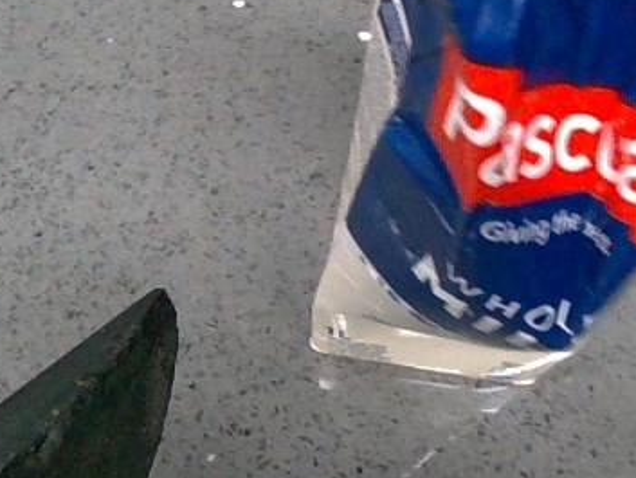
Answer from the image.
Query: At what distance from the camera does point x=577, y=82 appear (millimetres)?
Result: Around 79 millimetres.
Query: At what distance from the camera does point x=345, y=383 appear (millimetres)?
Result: Around 232 millimetres.
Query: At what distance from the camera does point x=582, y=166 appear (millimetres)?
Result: Around 85 millimetres.
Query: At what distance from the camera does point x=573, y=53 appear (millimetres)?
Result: Around 76 millimetres.
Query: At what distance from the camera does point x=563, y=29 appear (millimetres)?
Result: Around 74 millimetres.
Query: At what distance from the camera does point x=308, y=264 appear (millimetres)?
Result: Around 248 millimetres.
